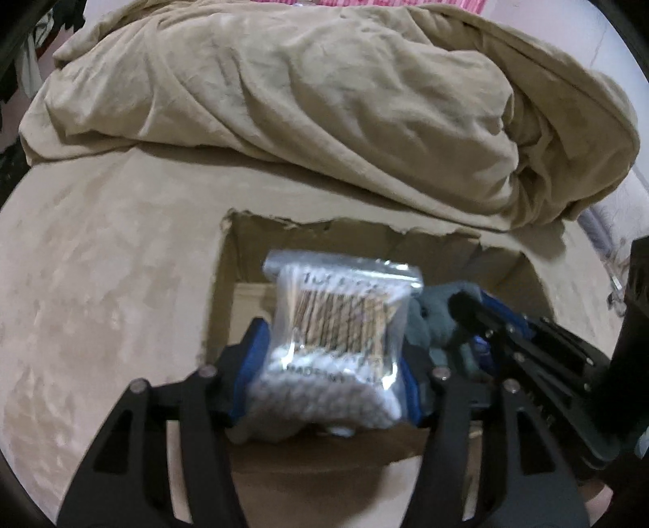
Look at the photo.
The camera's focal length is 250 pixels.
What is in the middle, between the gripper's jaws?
It is a clear plastic bag of cotton swabs.
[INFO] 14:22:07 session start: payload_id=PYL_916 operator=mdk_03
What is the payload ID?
The payload ID is PYL_916.
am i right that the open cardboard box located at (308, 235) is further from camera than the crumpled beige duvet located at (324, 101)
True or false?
False.
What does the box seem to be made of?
The box seems to be made of cardboard.
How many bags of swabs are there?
There is one bag of swabs.
